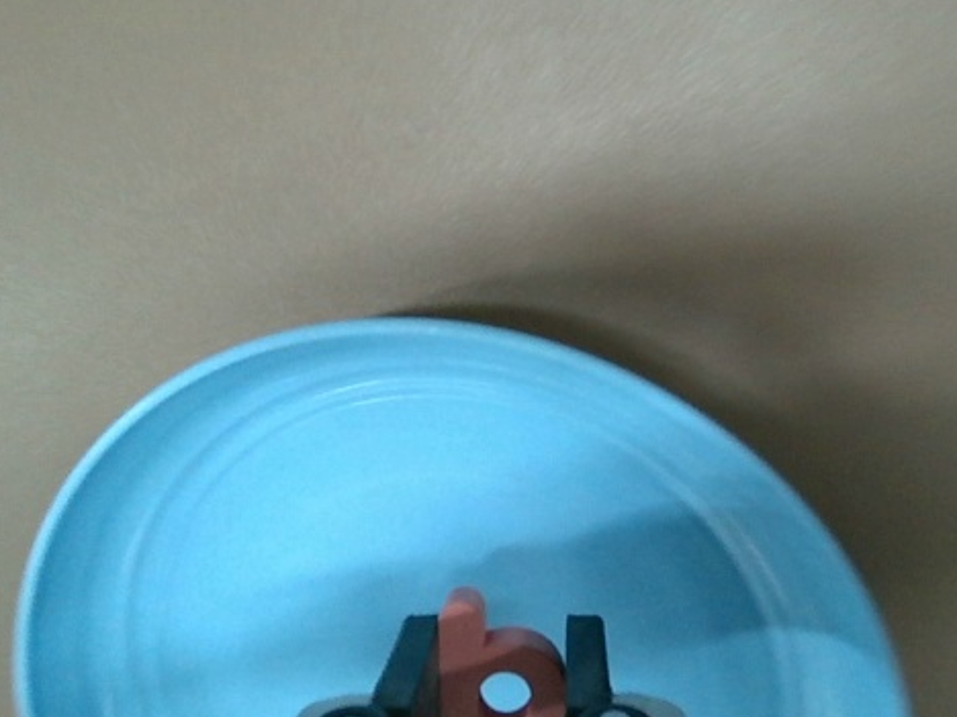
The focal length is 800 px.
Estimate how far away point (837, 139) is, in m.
0.151
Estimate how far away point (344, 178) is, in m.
0.167
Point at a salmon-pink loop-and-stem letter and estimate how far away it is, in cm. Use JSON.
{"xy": [477, 650], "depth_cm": 15.1}
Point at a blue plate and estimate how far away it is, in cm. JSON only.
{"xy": [301, 495], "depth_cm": 18.1}
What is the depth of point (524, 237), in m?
0.164
